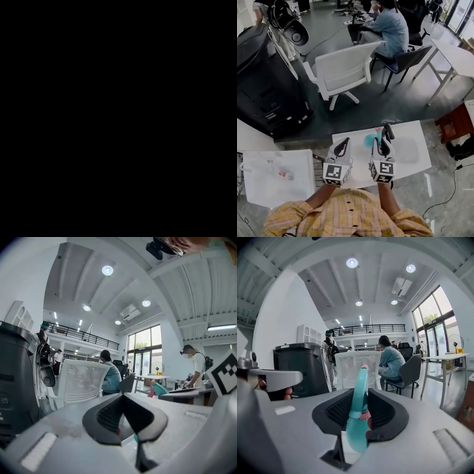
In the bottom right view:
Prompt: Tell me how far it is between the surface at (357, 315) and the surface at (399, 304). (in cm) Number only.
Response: 387.2

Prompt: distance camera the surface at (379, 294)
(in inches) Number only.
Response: 159.3

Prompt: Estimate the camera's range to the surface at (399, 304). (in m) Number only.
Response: 4.475

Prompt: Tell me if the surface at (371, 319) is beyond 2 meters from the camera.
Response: Yes

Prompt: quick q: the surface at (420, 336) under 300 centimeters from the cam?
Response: No

